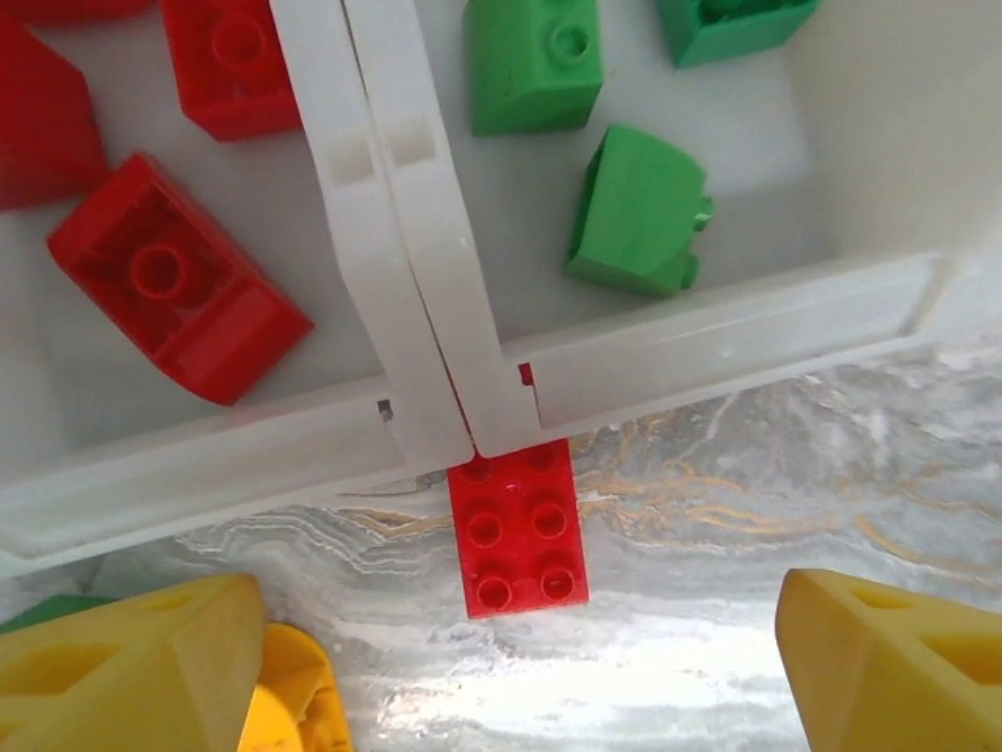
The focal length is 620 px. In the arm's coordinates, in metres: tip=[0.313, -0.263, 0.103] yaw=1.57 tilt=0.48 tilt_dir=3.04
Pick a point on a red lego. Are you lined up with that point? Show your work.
Red lego: pixel (517, 533)
Spot straight below the gripper: (504, 525)
Gap right in the image ~ 0.003 m
Gap up in the image ~ -0.002 m
Image right, in the arm's axes = (cos(yaw), sin(yaw)) = (cos(1.57), sin(1.57)) = (0.001, 1.000)
Image up, in the arm's axes = (-sin(yaw), cos(yaw)) = (-1.000, 0.001)
Move = gap right * image right + gap up * image up = 0.003 * (0.001, 1.000) + (-0.002) * (-1.000, 0.001) = (0.002, 0.003) m
Target = tip + move = (0.313, -0.263) + (0.002, 0.003) = (0.315, -0.260) m
Distance to move = sqrt(0.002**2 + 0.003**2) = 0.004 m
Lined up (within 0.02 m)? 0.004 < 0.02, so yes
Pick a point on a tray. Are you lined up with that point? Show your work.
Tray: pixel (736, 337)
Spot straight below the gripper: (504, 525)
Gap right in the image ~ 0.049 m
Gap up in the image ~ 0.044 m
Image right, in the arm's axes = (cos(yaw), sin(yaw)) = (cos(1.57), sin(1.57)) = (0.001, 1.000)
Image up, in the arm's axes = (-sin(yaw), cos(yaw)) = (-1.000, 0.001)
Move = gap right * image right + gap up * image up = 0.049 * (0.001, 1.000) + 0.044 * (-1.000, 0.001) = (-0.044, 0.049) m
Target = tip + move = (0.313, -0.263) + (-0.044, 0.049) = (0.269, -0.214) m
Distance to move = sqrt((-0.044)**2 + 0.049**2) = 0.066 m
Lined up (within 0.02 m)? 0.066 >= 0.02, so no
